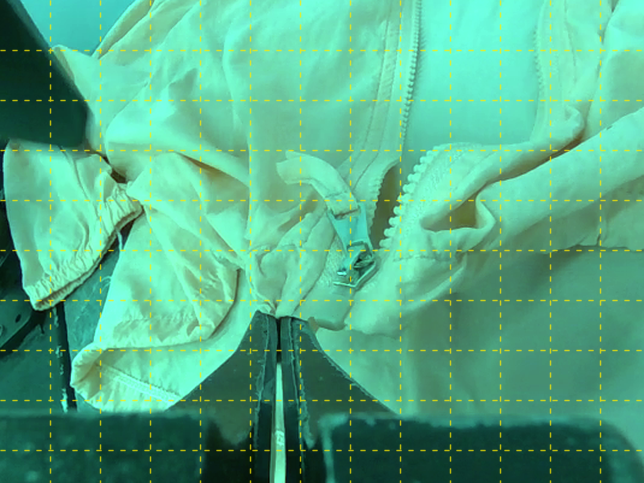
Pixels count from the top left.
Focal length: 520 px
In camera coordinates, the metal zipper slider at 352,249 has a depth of 137 mm.
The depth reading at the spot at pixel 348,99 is 250 mm.
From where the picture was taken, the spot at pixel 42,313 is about 330 mm away.
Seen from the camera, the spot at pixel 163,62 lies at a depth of 373 mm.
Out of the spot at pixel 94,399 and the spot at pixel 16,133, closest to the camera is the spot at pixel 16,133.
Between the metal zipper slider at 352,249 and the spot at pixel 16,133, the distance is 96 mm.
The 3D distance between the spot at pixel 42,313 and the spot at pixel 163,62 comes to 195 mm.
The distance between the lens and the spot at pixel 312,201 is 159 mm.
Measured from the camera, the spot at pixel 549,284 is 175 mm away.
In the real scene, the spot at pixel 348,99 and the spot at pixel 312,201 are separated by 107 mm, point to point.
